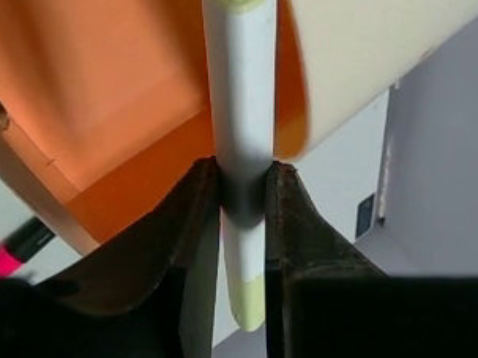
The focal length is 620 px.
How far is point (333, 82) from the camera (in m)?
0.17
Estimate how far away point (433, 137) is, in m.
0.78
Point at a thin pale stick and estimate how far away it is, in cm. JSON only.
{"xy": [242, 76], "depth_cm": 12.0}
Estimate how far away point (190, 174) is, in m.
0.13
